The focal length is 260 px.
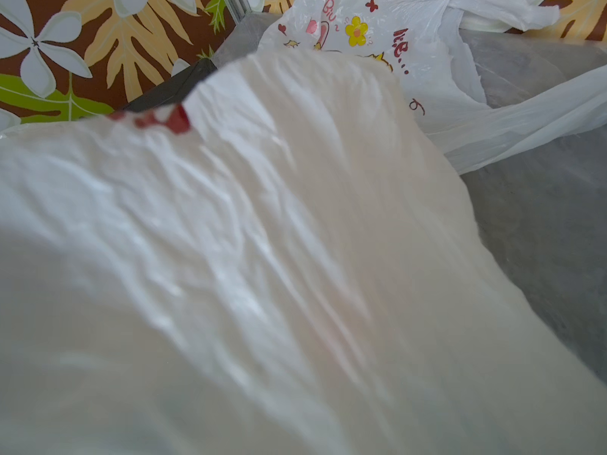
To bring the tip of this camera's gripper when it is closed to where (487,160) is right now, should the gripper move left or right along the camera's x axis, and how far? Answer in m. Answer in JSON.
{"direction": "right", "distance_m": 0.192}

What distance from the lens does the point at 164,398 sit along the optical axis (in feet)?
0.24

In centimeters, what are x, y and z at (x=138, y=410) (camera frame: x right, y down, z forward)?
(-6.6, 6.8, 10.1)

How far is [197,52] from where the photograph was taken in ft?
1.96

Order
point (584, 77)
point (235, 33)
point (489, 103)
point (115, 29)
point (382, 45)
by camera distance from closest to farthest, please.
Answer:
point (584, 77)
point (489, 103)
point (382, 45)
point (115, 29)
point (235, 33)

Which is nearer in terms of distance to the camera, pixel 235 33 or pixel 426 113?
pixel 426 113

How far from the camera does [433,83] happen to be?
1.030ft

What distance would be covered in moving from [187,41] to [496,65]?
0.60m

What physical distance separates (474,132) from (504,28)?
0.18m

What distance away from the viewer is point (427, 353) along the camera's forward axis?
4.02 inches

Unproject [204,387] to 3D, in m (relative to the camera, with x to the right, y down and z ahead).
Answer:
(-0.039, 0.059, 0.101)

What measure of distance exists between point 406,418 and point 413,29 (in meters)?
0.44

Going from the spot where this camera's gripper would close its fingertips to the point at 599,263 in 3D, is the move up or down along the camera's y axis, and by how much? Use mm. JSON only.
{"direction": "up", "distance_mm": 22}

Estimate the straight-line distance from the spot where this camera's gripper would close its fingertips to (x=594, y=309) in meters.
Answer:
0.26

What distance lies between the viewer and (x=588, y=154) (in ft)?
0.83

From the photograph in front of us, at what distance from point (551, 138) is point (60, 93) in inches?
27.89

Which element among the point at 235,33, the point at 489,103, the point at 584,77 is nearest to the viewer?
the point at 584,77

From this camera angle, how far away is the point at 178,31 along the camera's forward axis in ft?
1.81

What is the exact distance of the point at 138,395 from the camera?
0.341 ft

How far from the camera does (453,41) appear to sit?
1.108 ft

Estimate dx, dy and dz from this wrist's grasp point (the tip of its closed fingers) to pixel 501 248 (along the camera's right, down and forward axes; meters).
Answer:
(0.190, -0.031, 0.151)

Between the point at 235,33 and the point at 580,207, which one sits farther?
the point at 235,33

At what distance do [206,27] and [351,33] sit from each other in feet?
1.26

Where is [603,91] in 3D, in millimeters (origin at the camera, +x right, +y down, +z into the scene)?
(268, -113, 229)

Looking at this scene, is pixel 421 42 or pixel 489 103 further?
pixel 421 42

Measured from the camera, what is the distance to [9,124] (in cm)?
41.3

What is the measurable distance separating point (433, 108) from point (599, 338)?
24.9 centimetres
